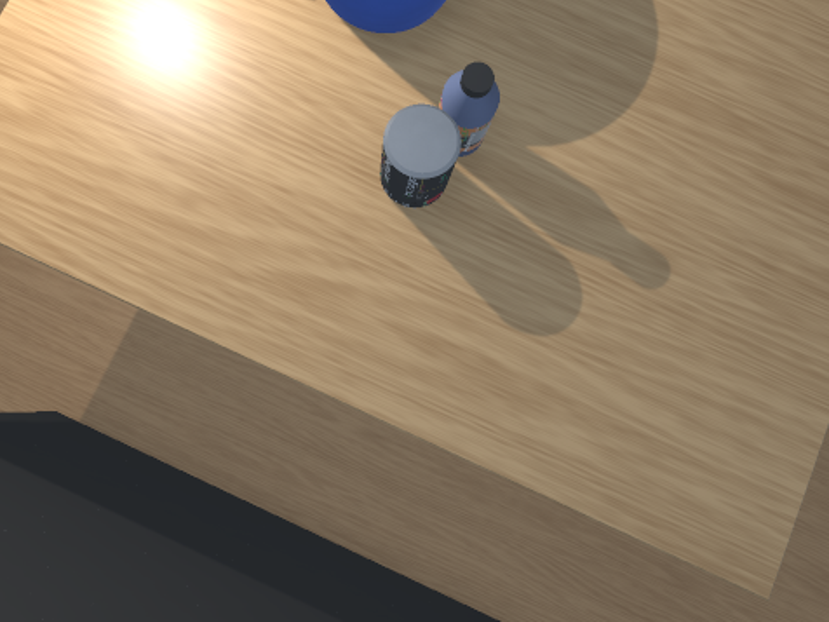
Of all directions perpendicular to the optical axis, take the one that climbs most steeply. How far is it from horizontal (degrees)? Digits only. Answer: 9
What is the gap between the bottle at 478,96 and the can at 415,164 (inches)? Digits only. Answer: 0.2
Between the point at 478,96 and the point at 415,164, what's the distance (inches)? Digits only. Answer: 3.4
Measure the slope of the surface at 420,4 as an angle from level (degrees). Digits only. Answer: 81
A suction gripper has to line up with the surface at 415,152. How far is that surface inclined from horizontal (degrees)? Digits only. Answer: 0
